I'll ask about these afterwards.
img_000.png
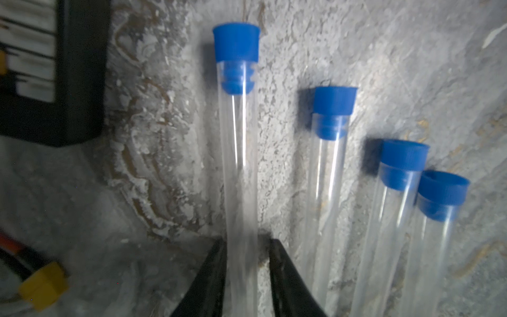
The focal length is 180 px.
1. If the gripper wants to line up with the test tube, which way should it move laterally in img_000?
Right.
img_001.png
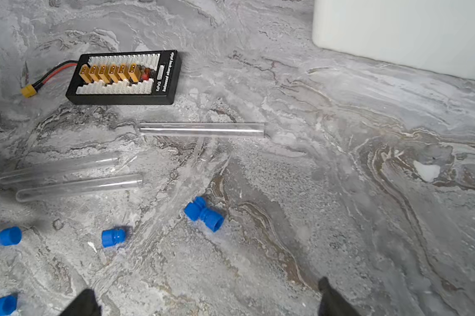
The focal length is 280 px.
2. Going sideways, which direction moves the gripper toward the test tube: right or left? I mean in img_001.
Left.
